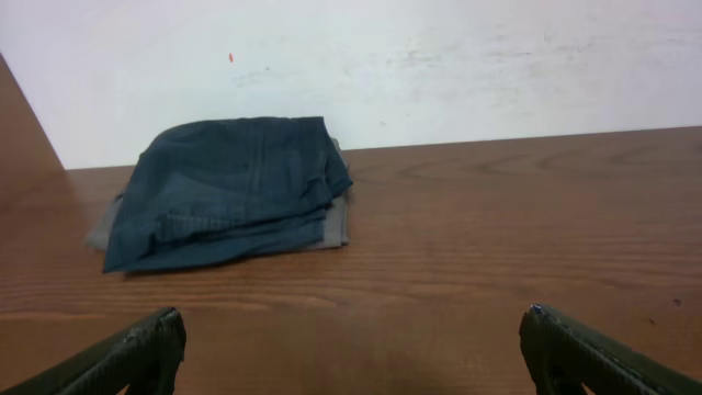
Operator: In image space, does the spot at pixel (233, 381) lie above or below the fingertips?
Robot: below
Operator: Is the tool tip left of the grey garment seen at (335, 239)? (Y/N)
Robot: N
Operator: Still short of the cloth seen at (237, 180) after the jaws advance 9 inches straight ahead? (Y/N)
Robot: Y
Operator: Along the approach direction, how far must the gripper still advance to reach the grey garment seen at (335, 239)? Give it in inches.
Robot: 10.1 inches
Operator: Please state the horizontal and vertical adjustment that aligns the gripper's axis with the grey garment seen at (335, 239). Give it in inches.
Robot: left: 0.8 inches, down: 5.4 inches
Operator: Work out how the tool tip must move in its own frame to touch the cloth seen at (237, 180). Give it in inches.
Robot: left: 5.5 inches, down: 3.9 inches, forward: 12.9 inches
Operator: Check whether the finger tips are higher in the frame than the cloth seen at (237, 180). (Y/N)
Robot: N
